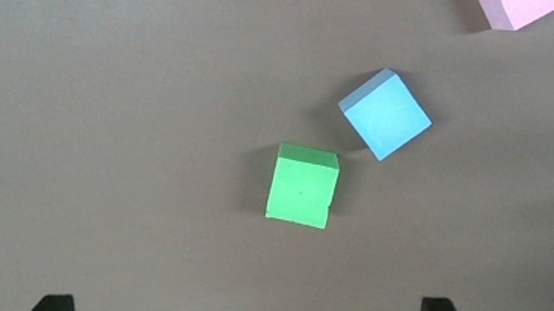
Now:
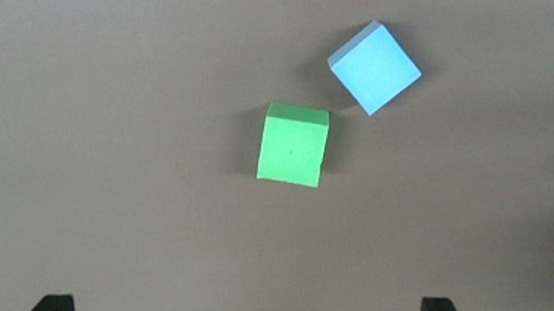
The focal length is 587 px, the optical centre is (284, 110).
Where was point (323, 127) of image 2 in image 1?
[334, 170]
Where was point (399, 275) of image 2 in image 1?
out of view
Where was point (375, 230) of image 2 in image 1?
[375, 273]
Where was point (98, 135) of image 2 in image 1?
[107, 166]
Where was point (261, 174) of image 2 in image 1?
[270, 213]
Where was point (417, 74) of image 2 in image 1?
[427, 123]
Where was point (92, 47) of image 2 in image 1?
[107, 79]
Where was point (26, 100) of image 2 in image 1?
[36, 128]
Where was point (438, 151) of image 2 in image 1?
[441, 198]
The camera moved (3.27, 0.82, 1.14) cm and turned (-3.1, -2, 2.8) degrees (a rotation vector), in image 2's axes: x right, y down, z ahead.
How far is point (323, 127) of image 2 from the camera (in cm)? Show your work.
Match in image 1: (334, 170)
Lens distortion: small
With the camera's turn undone = (334, 170) rotated by (3.1, 2, -2.8) degrees = (357, 135)
Disparity in x = 357 - 323 = 34 px
Pixels from centre = 357 - 284 = 73 px
Depth = (focal length * move right - pixels from centre * move ahead) / disparity = (587 * 3.27 - 73 * 1.14) / 34 = (1919.49 - 83.22) / 34 = 1836.27 / 34 = 54.0 cm
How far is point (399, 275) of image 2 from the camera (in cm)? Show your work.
Match in image 1: out of view, so can't triangulate
Depth by eye: about 64.5 cm
